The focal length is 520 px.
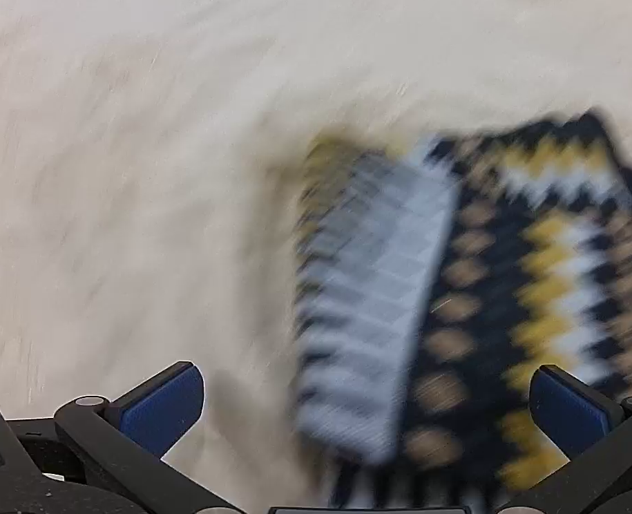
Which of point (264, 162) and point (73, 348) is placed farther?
point (264, 162)

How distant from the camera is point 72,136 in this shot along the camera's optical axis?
193mm

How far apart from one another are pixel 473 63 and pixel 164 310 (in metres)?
0.216

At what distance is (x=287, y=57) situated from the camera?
0.792ft

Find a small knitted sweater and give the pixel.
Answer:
(547, 288)

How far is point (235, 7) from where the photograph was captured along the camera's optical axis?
0.922 ft

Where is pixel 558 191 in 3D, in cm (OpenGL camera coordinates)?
(9.9, 2.7, -19.3)

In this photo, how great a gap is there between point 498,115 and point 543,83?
0.201ft

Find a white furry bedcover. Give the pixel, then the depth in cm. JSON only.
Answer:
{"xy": [98, 136], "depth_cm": 19.2}

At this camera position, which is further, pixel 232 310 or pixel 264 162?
pixel 264 162

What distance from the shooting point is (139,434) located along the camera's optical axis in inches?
3.96

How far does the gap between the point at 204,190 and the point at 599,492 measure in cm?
15.1

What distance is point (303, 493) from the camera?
0.411 feet

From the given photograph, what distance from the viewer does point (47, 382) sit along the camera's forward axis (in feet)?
0.453

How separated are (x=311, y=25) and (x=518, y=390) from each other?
22.7cm

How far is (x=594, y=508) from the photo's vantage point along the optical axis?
61mm

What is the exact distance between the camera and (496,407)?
135 millimetres

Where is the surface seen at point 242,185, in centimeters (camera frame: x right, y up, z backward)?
(-2.6, 2.5, -17.8)

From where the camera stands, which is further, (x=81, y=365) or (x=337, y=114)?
(x=337, y=114)
